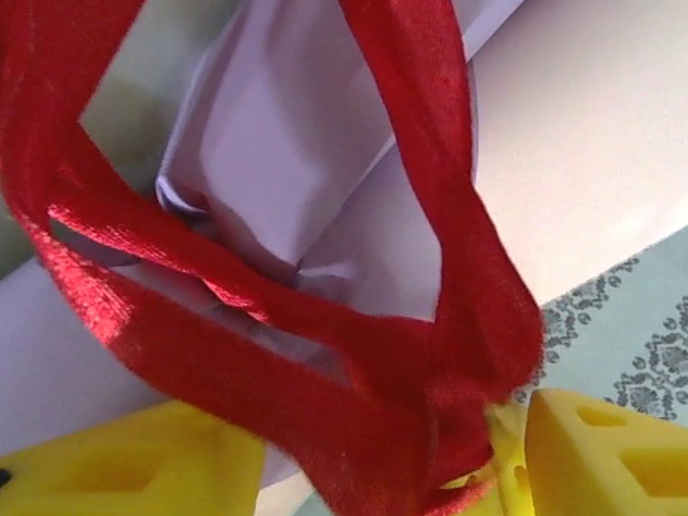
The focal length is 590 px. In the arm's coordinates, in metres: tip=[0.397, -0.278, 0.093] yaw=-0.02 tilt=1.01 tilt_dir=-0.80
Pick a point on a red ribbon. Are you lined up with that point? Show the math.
Red ribbon: at (17, 60)
Where the gripper would land if it went straight down: (118, 150)
Error right in the image ≈ -0.005 m
Error up in the image ≈ 0.041 m
Image right, in the arm's axes = (cos(yaw), sin(yaw)) = (cos(-0.02), sin(-0.02)) = (1.000, -0.020)
Image up, in the arm's axes = (-sin(yaw), cos(yaw)) = (0.020, 1.000)
Move = error right * image right + error up * image up = -0.005 * (1.000, -0.020) + 0.041 * (0.020, 1.000) = (-0.004, 0.041) m
Target = tip + move = (0.397, -0.278) + (-0.004, 0.041) = (0.393, -0.237) m
Distance to move = sqrt((-0.004)^2 + 0.041^2) = 0.041 m
Lined up (within 0.02 m)? 0.041 >= 0.02, so no
